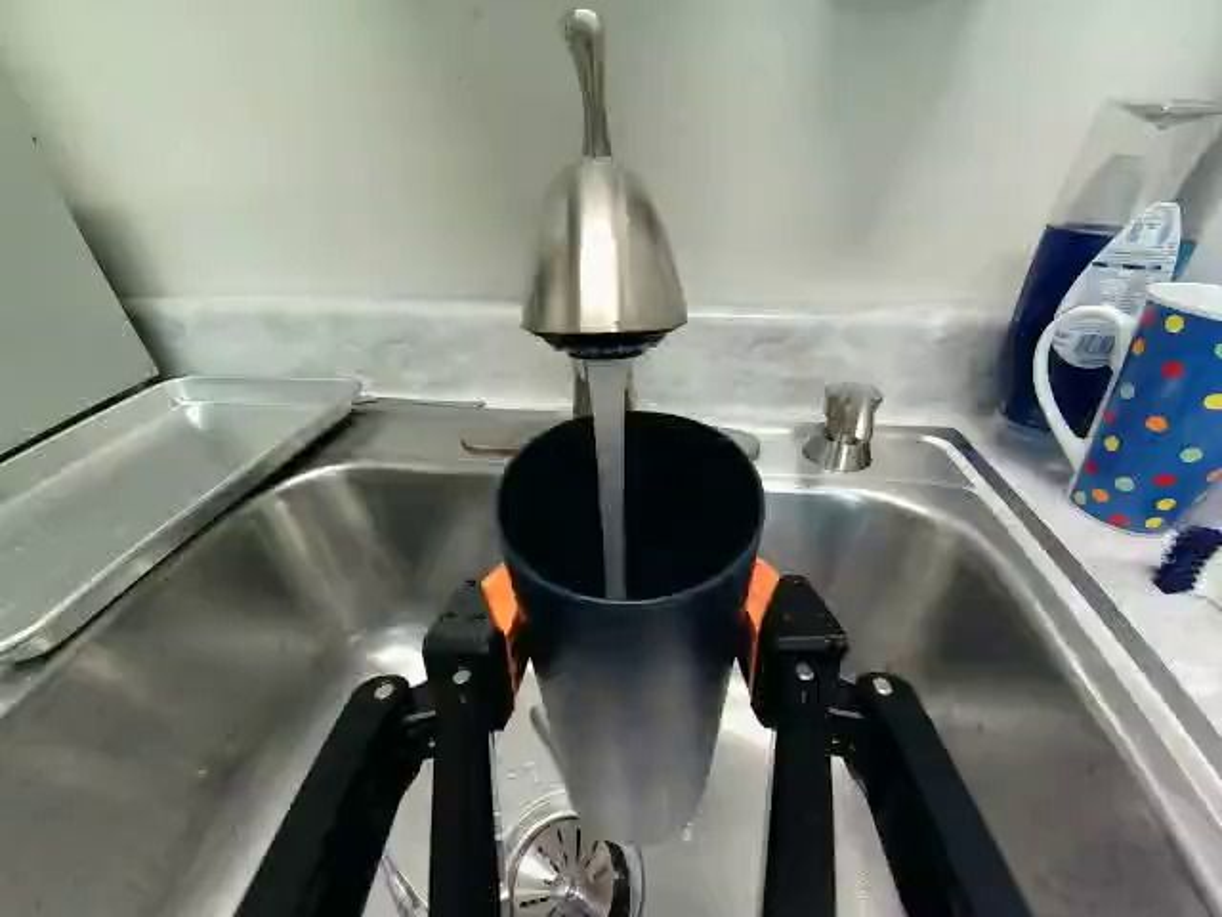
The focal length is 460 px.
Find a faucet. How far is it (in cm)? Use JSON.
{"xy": [608, 268], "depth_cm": 13.3}
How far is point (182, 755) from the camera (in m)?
0.292
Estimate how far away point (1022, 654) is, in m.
0.258
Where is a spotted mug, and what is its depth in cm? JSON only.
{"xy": [1146, 421], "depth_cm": 26.6}
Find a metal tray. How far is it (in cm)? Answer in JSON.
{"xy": [191, 449], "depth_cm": 41.7}
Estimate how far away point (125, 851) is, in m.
0.254
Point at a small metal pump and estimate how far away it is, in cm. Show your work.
Pixel: (842, 425)
Endpoints: (834, 470), (848, 382)
Apparent size = √((848 - 834)² + (470 - 382)²) = 89 px
Real size ≈ 6.9 cm
Distance = focal length × real size / apparent size = 460 × 6.9 / 89 = 35.7 cm
